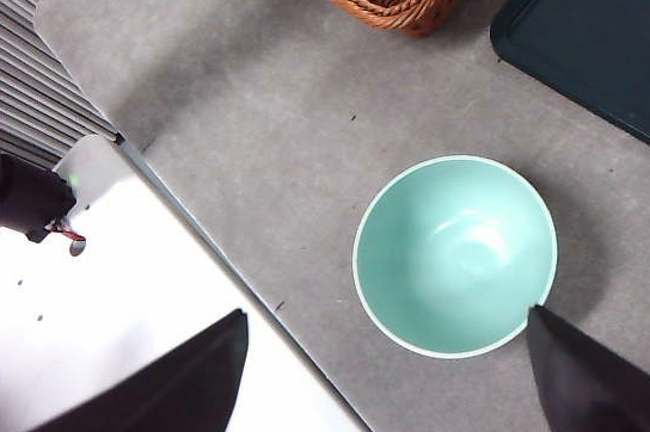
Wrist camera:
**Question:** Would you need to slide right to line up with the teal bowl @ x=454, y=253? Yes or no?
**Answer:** yes

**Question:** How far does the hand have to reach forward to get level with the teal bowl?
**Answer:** 0.220 metres

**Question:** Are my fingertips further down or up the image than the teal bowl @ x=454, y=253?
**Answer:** down

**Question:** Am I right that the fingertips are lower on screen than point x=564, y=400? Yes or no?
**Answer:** no

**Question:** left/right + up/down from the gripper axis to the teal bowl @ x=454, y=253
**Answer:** 0.045 metres right and 0.096 metres down

